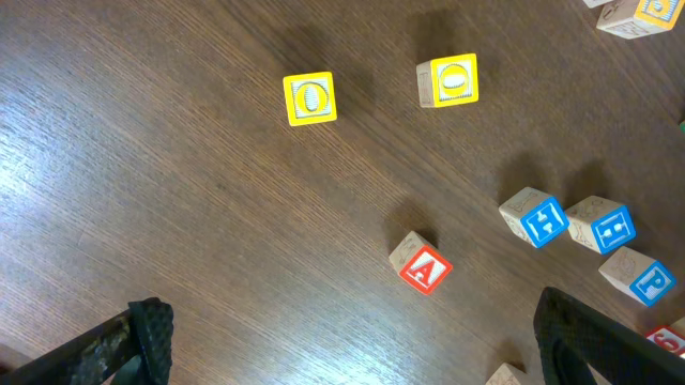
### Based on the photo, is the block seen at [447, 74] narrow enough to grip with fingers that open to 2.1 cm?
Nope

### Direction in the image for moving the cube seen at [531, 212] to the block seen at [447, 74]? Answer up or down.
up

